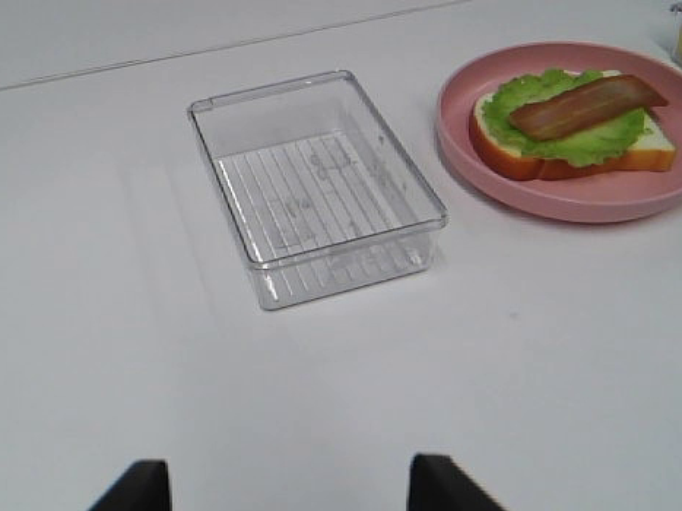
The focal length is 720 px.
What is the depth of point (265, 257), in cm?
51.0
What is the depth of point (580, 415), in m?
0.414
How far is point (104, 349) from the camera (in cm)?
46.2
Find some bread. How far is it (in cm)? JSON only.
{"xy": [653, 152], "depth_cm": 53.0}
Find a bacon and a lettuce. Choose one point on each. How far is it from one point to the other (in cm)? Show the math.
Bacon: pixel (587, 105), depth ≈ 54.9 cm
Lettuce: pixel (606, 139), depth ≈ 53.6 cm
Difference across the image ≈ 3.0 cm
Depth difference = 54.9 - 53.6 = 1.3 cm
Total distance = √(difference across the image² + depth difference²) = √(3.0² + 1.3²) = 3.3 cm
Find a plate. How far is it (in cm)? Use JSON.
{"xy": [619, 196], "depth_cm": 52.6}
